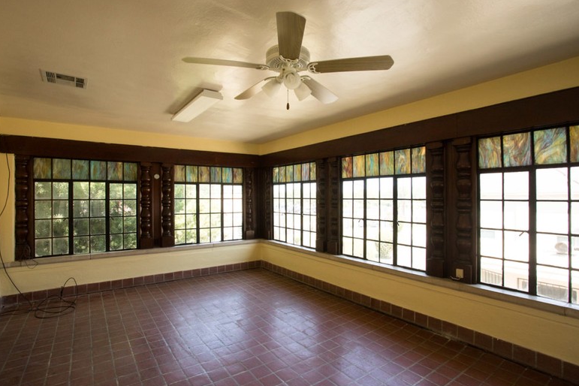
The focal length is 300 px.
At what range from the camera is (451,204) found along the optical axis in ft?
11.9

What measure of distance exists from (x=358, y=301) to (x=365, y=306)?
0.14 metres

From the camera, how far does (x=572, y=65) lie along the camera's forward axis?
271 centimetres

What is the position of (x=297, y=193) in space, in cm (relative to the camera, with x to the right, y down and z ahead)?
(18, 1, 628)

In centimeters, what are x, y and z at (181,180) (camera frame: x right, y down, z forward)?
(-231, -27, 634)

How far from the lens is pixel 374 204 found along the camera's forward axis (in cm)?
464

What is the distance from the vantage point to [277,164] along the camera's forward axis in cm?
673

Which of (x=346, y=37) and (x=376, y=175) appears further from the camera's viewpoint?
(x=376, y=175)

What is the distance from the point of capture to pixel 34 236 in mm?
5005

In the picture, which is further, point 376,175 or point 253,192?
point 253,192

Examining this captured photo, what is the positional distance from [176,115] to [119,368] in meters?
3.21

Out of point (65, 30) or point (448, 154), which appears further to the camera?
point (448, 154)

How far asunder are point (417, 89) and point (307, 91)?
5.53ft

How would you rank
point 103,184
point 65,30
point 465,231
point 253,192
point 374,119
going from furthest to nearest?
point 253,192, point 103,184, point 374,119, point 465,231, point 65,30

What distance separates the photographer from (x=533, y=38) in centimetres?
235

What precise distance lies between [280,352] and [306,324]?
0.76 m

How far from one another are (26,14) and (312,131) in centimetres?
431

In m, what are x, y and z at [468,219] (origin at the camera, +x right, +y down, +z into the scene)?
(2.11, 0.31, 3.47)

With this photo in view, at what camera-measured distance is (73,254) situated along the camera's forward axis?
5267 mm

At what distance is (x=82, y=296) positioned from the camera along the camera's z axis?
16.8 ft

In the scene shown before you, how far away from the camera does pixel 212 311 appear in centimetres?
442

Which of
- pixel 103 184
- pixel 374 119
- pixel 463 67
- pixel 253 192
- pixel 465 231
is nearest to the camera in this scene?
pixel 463 67

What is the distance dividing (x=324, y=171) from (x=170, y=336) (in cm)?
352
